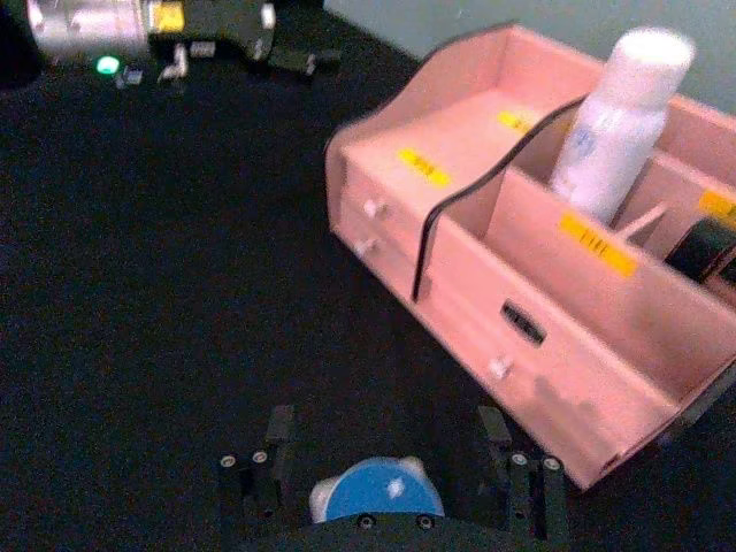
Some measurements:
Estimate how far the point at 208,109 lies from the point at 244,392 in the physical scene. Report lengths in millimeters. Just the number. 374
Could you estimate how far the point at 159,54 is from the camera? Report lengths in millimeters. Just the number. 354
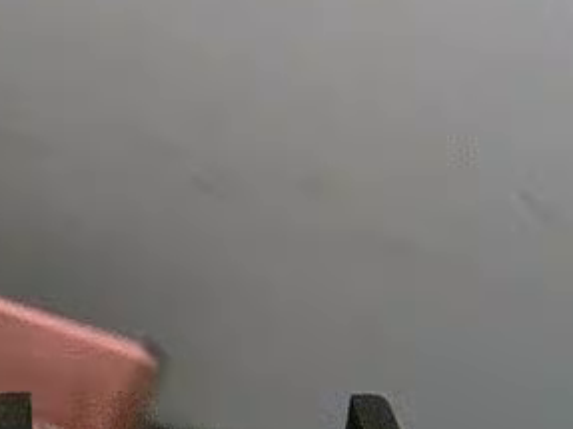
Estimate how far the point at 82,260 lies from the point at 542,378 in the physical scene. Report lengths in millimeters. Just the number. 269
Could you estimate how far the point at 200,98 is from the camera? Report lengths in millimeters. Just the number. 421
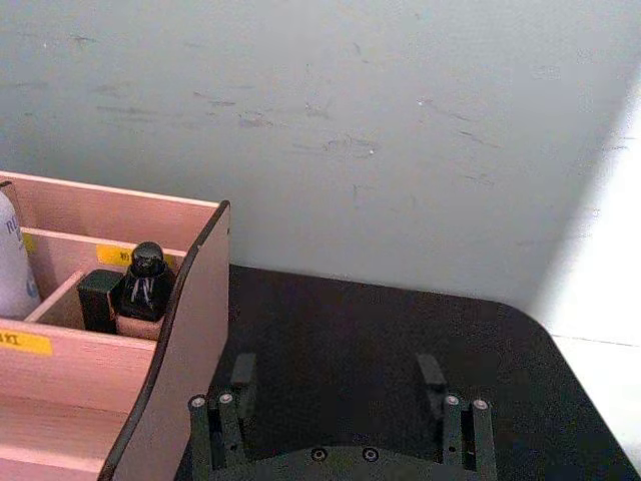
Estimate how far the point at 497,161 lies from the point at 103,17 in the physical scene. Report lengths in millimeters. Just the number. 388
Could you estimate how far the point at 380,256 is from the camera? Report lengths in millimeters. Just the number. 451
